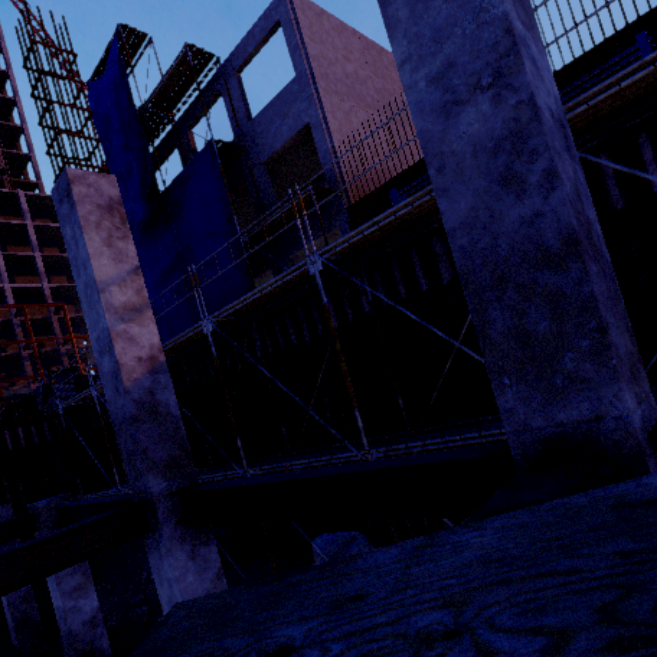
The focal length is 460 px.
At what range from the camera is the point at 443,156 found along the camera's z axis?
260cm

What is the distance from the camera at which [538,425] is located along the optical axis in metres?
2.34

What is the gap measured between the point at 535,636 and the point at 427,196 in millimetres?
7128

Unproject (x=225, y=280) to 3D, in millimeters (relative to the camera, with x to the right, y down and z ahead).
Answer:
(-4131, -1850, 18989)

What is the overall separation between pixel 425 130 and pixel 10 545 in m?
14.7

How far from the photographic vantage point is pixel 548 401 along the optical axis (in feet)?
7.54

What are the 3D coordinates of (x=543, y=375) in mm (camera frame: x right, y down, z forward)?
(1095, 246, 2307)

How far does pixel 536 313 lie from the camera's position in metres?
2.32

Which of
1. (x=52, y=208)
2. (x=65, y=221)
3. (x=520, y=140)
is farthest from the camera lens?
(x=52, y=208)

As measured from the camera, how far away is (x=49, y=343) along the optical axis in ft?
195

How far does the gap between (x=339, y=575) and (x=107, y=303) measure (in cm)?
515

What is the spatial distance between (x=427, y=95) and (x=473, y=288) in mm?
1077

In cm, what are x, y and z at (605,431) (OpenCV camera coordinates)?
(132, 50, 213)

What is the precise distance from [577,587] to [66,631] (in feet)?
34.6

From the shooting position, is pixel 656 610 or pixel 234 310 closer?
pixel 656 610

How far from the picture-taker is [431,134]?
2639mm

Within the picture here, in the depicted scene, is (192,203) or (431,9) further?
(192,203)

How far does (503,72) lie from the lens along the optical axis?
2.37 m

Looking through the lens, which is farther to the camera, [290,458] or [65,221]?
[290,458]

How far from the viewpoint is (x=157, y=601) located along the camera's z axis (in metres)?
11.5

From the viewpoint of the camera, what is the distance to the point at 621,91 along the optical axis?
6.18m

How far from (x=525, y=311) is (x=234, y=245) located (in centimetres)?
1699

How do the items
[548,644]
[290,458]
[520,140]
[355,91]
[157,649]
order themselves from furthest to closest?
[355,91] → [290,458] → [520,140] → [157,649] → [548,644]
